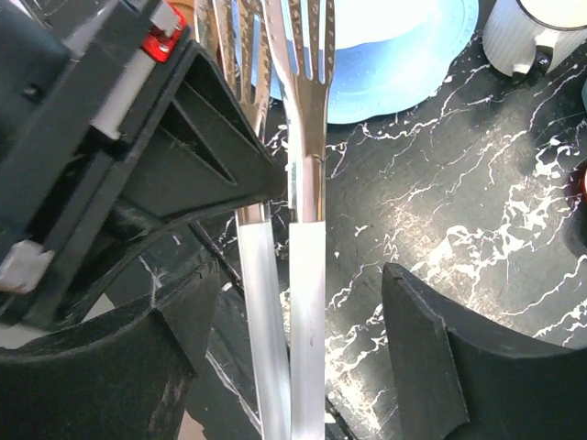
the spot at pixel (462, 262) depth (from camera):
15.3 in
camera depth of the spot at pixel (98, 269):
4.6 in
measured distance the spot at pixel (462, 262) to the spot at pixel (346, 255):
4.6 in
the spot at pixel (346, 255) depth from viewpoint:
16.1 in
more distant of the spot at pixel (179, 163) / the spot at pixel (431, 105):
the spot at pixel (431, 105)
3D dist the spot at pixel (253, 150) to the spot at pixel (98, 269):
3.3 in
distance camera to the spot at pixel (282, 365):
6.9 in
